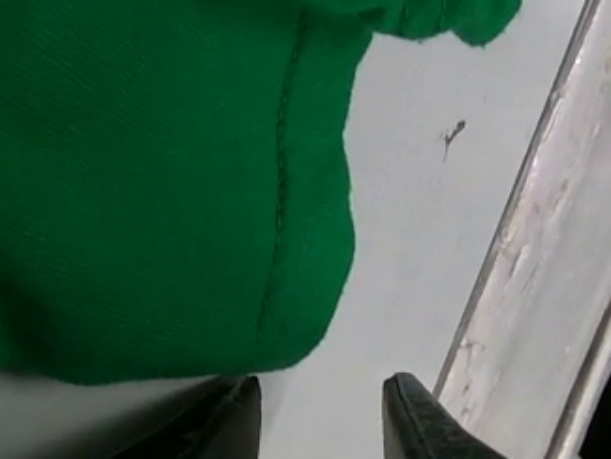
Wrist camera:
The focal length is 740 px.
Of the spot at <564, 224> and the spot at <185, 0>, nearest the camera position is the spot at <185, 0>.
Ranking the spot at <126, 113> and the spot at <578, 301> by depth, the farther comes out as the spot at <578, 301>.
Between the spot at <252, 271> and the spot at <516, 330>, the one more in the foreground is the spot at <252, 271>.
From the lens, the spot at <156, 309> is about 95 mm away.
